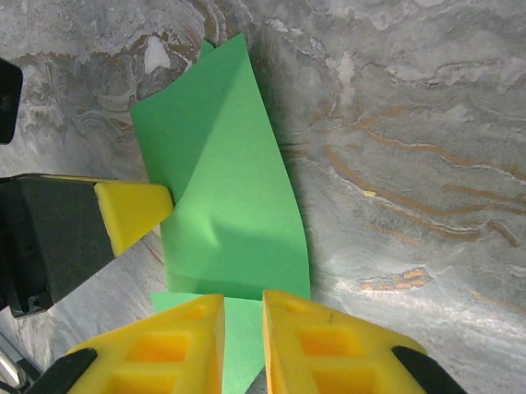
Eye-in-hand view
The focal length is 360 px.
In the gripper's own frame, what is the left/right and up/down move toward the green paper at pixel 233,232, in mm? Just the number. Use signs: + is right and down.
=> [-4, 20]
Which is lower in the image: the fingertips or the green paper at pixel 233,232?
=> the fingertips
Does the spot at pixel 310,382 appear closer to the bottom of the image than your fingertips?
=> yes
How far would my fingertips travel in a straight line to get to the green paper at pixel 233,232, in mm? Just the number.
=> 67
